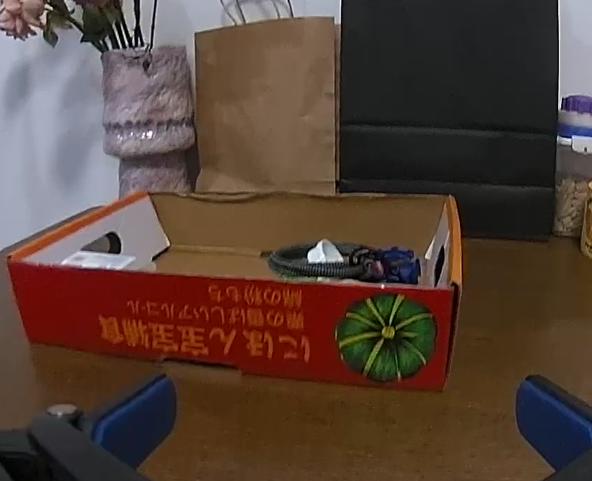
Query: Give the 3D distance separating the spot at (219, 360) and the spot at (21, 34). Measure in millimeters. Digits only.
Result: 523
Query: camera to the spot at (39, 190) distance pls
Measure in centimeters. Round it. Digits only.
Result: 89
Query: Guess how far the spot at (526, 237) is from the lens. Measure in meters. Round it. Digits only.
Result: 0.57
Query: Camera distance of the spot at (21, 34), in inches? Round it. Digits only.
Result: 23
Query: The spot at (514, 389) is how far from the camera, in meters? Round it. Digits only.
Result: 0.29
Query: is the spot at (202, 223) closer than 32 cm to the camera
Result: no
